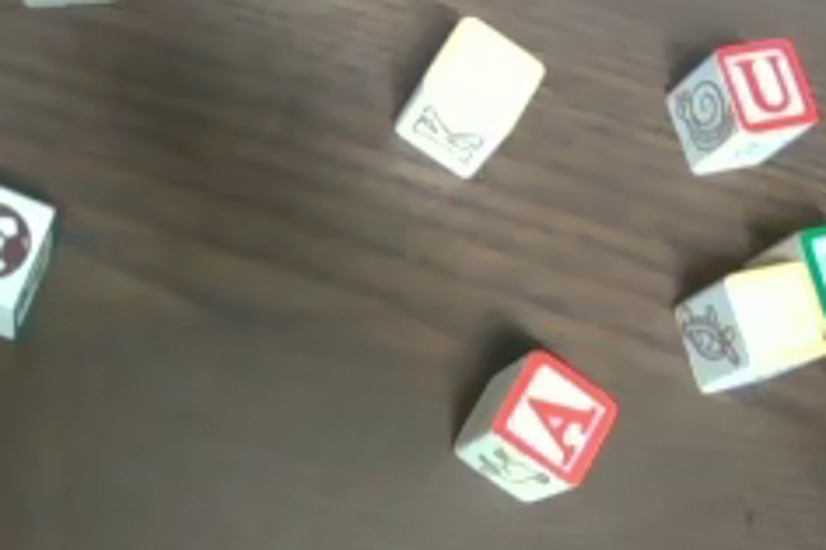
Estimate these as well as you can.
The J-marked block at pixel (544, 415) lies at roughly 316 millimeters from the camera.
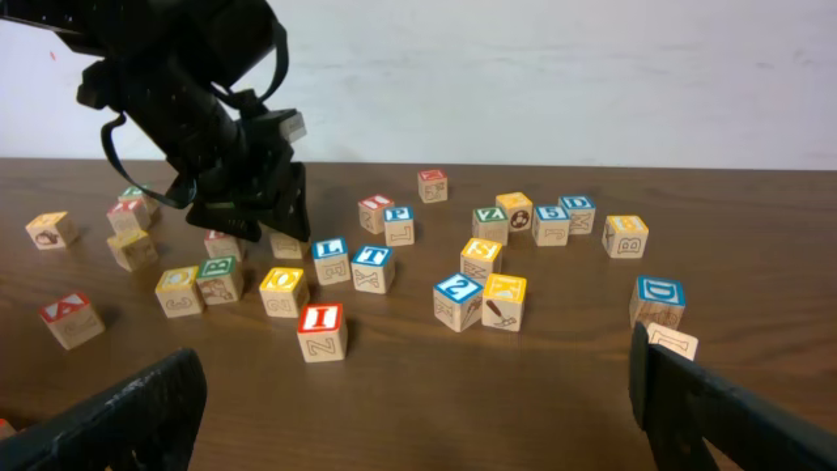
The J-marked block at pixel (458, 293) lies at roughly 324 millimeters from the camera.
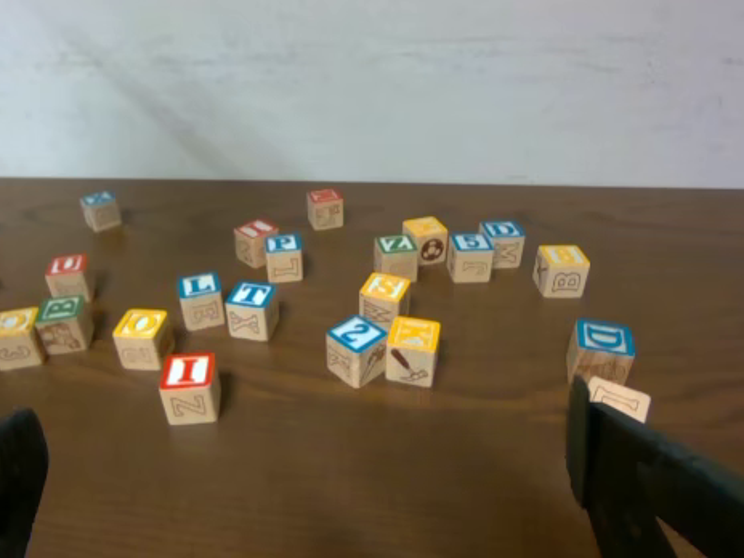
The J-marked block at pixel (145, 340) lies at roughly 341 millimeters from the camera.
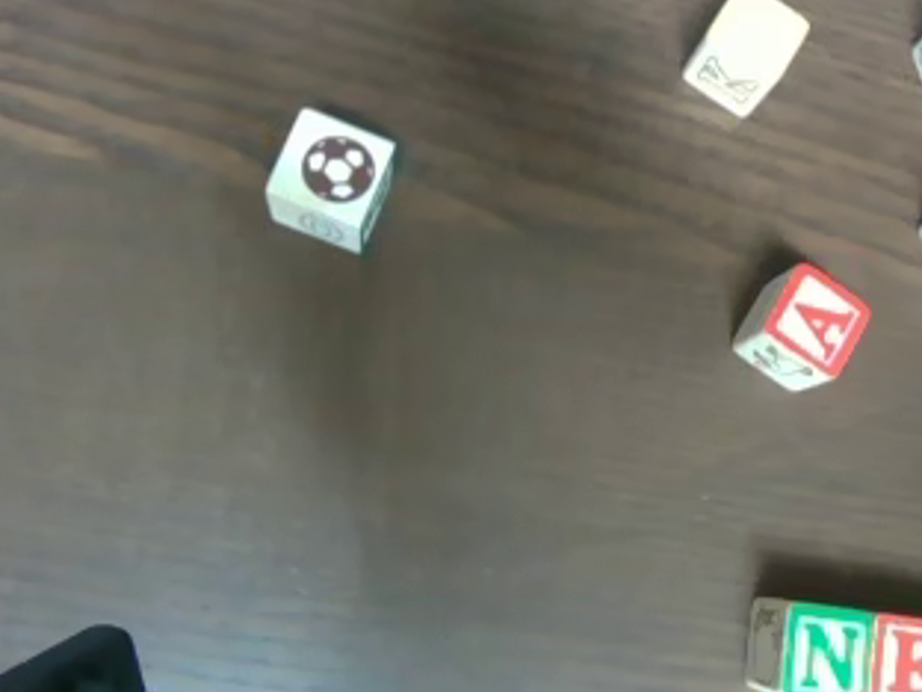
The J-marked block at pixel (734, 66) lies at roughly 339 millimeters from the camera.
